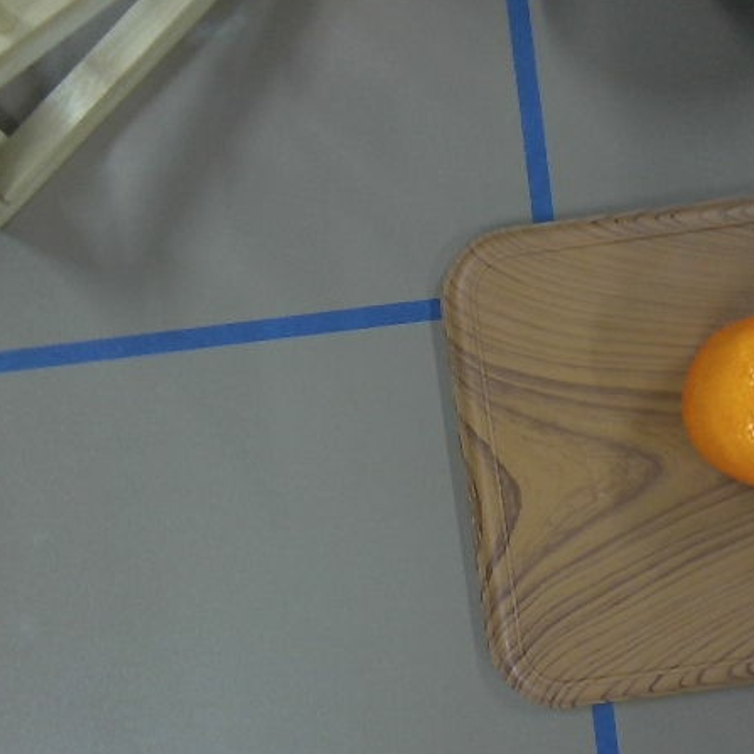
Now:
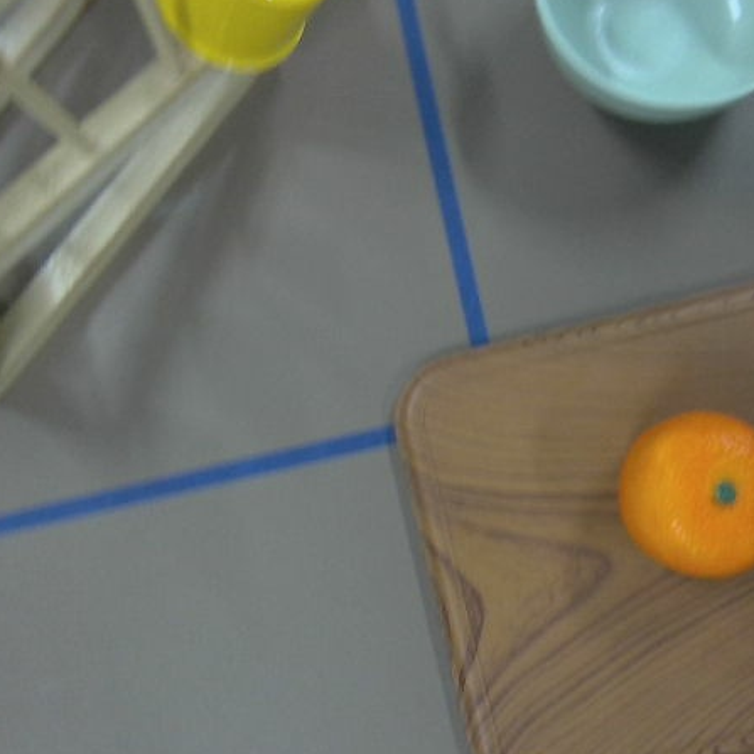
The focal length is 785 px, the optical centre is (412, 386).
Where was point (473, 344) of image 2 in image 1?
[536, 219]
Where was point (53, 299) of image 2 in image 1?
[71, 118]
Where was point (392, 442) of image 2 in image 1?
[436, 317]
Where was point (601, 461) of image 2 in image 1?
[664, 357]
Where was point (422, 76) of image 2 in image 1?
out of view
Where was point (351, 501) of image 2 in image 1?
[386, 377]
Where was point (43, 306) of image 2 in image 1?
[59, 124]
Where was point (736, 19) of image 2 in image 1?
out of view
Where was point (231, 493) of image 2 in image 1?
[256, 355]
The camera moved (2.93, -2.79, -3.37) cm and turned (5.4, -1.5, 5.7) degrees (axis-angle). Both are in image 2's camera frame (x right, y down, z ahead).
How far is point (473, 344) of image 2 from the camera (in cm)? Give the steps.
Match in image 1: (536, 219)
Lens distortion: small
With the camera's turn undone = (536, 219) rotated by (-5.4, 1.5, -5.7) degrees = (542, 282)
Shift in x = 542 - 473 = 69 px
Pixels from centre = 542 - 412 = 130 px
Depth = (focal length * move right - pixels from centre * move ahead) / shift = (785 * 2.93 - 130 * (-3.37)) / 69 = (2300.05 - (-438.1)) / 69 = 2738.15 / 69 = 39.7 cm
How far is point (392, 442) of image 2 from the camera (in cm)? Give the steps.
Match in image 1: (436, 317)
Lens distortion: small
With the camera's turn undone = (436, 317) rotated by (-5.4, 1.5, -5.7) degrees = (453, 388)
Shift in x = 453 - 392 = 61 px
Pixels from centre = 453 - 412 = 41 px
Depth = (focal length * move right - pixels from centre * move ahead) / shift = (785 * 2.93 - 41 * (-3.37)) / 61 = (2300.05 - (-138.17)) / 61 = 2438.22 / 61 = 40.0 cm
